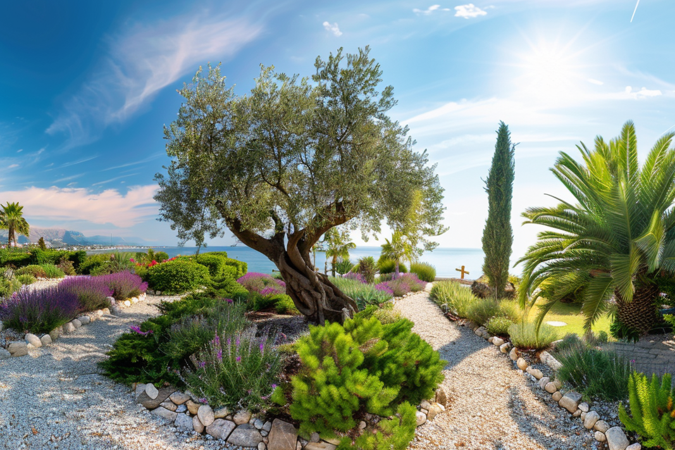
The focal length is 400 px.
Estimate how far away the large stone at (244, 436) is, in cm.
417.6
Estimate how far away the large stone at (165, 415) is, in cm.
467.2
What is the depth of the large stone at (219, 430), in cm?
430.5
